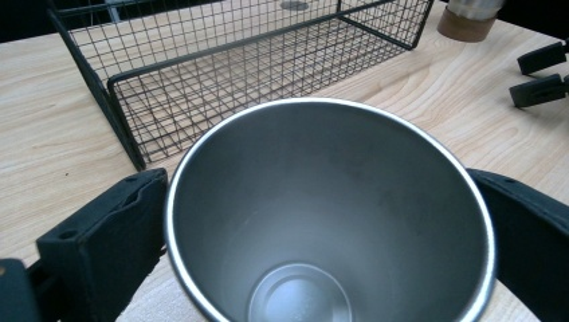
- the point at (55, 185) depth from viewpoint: 21.5 cm
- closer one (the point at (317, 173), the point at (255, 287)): the point at (317, 173)
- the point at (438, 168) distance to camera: 9.4 cm
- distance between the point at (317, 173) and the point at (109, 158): 19.1 cm
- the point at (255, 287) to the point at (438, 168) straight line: 10.6 cm
